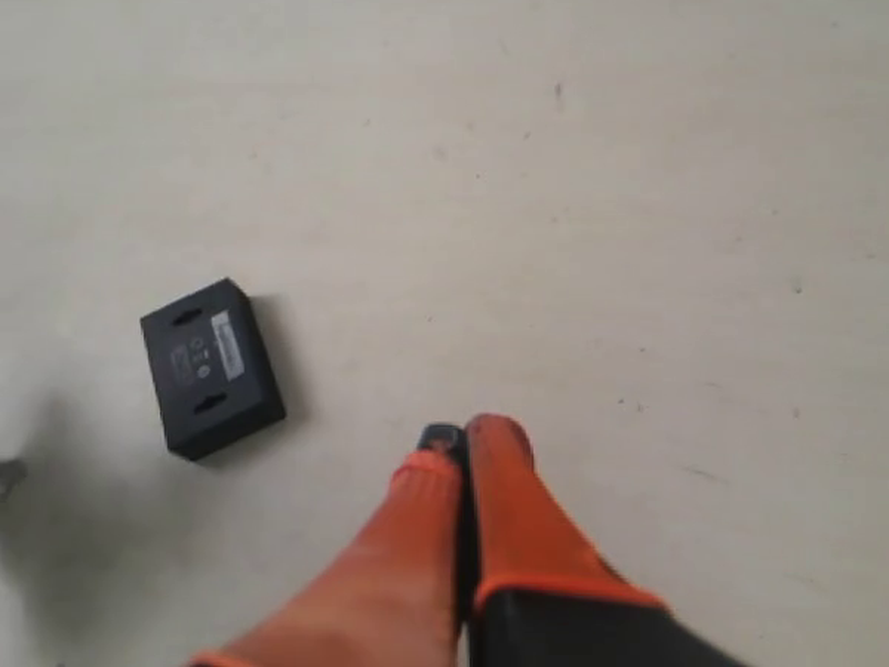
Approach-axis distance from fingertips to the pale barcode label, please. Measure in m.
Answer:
about 0.239 metres
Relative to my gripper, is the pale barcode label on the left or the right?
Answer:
left
